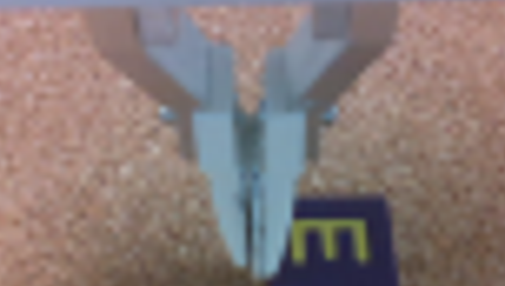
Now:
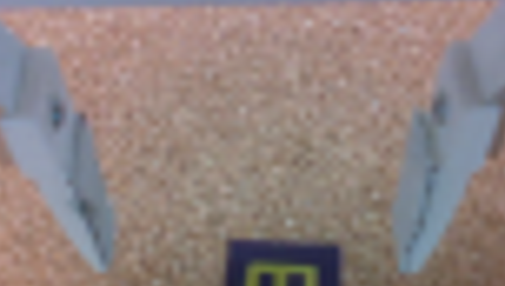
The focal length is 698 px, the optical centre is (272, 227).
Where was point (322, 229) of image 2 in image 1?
[353, 183]
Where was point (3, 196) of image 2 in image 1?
[8, 167]
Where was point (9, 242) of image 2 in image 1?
[21, 216]
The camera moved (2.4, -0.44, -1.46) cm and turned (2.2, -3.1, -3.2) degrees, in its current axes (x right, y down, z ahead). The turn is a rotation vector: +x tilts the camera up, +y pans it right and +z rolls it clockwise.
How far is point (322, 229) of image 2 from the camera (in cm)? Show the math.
Same point in image 1: (353, 183)
Lens distortion: small
With the camera's turn undone = (353, 183) rotated by (-2.2, 3.1, 3.2) degrees = (393, 215)
Disparity in x = 393 - 322 = 71 px
Pixels from centre = 393 - 272 = 121 px
Depth = (focal length * move right - pixels from centre * move ahead) / disparity = (698 * 2.4 - 121 * (-1.46)) / 71 = (1675.2 - (-176.66)) / 71 = 1851.86 / 71 = 26.1 cm
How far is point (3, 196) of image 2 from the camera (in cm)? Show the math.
Same point in image 1: (8, 167)
Lens distortion: small
With the camera's turn undone = (8, 167) rotated by (-2.2, 3.1, 3.2) degrees = (54, 181)
Disparity in x = 54 - 3 = 51 px
Pixels from centre = 54 - 272 = -218 px
Depth = (focal length * move right - pixels from centre * move ahead) / disparity = (698 * 2.4 - (-218) * (-1.46)) / 51 = (1675.2 - 318.28) / 51 = 1356.92 / 51 = 26.6 cm
